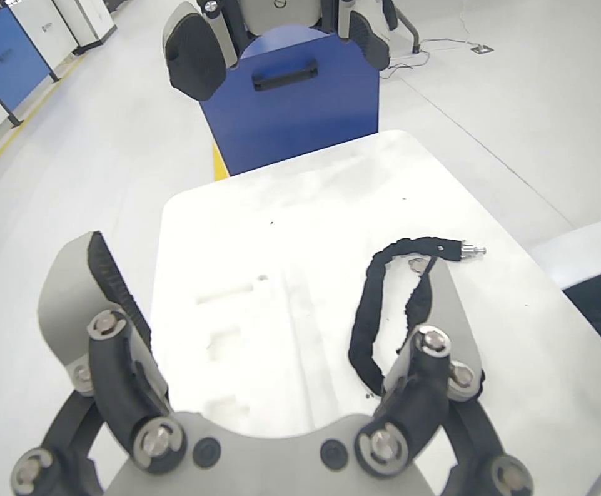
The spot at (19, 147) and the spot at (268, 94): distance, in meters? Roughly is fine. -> around 3.53m
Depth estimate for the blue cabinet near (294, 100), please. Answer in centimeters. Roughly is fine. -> around 67cm
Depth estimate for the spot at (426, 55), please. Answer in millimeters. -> around 2324mm
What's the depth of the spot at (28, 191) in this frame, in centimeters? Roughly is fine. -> around 210cm
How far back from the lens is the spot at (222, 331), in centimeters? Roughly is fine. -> around 42cm
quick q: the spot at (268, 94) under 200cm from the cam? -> yes
